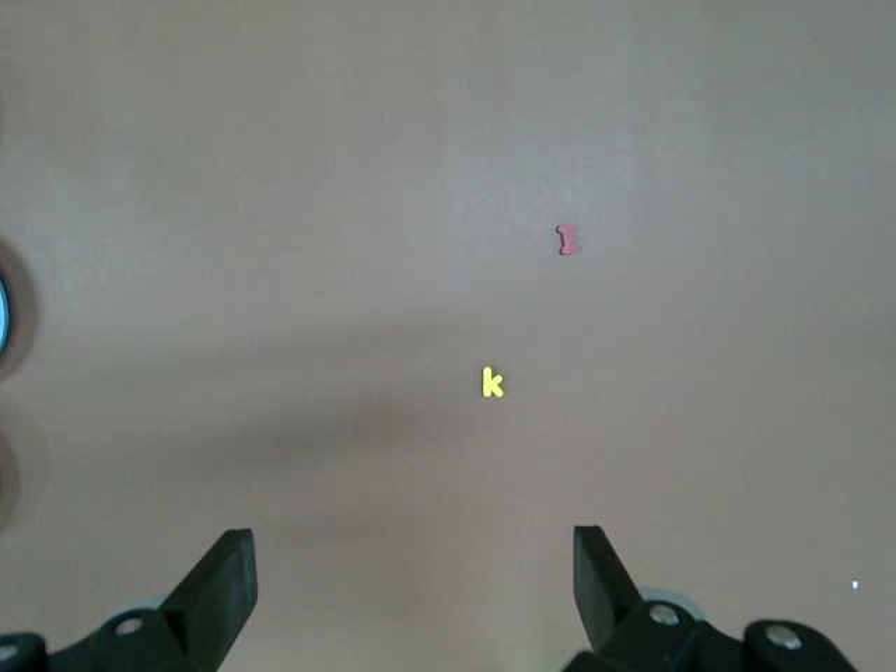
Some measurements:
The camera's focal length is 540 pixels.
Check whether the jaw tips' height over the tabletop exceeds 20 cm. Yes
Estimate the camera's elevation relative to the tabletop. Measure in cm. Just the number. 59.0
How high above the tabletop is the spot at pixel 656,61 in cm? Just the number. 0.0
